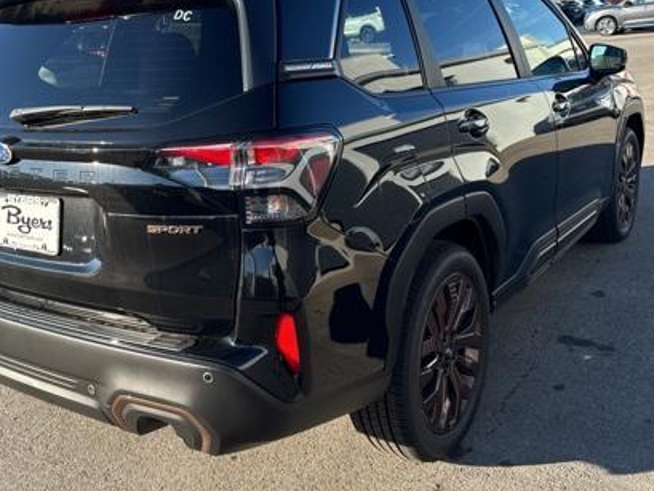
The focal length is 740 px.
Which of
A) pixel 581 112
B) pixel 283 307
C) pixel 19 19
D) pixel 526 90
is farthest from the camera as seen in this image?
pixel 581 112

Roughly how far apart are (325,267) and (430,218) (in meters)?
0.59

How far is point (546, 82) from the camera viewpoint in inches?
148

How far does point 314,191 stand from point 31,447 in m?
1.81

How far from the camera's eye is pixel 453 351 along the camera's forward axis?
9.64 ft

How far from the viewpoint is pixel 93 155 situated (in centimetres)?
214

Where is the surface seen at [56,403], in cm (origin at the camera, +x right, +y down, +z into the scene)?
(-89, 52, 243)

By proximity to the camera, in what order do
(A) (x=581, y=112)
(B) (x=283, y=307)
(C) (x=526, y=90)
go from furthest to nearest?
(A) (x=581, y=112) > (C) (x=526, y=90) > (B) (x=283, y=307)

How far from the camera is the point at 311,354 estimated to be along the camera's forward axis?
7.11 ft

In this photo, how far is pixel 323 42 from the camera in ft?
7.49

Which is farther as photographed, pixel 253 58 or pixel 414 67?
pixel 414 67

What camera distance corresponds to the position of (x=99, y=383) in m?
2.24

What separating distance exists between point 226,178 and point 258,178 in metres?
0.09

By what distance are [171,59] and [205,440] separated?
1134 mm

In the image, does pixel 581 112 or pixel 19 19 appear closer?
pixel 19 19

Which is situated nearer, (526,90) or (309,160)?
(309,160)

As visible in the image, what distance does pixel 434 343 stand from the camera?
282 centimetres

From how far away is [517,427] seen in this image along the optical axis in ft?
10.4

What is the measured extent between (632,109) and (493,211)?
2.69 meters

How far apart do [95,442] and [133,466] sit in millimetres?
263

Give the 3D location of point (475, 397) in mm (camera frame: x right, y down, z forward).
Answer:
(591, 605, 3087)

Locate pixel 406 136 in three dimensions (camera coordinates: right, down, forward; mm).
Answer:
(266, -366, 2501)

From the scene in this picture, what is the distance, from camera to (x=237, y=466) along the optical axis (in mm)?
2929
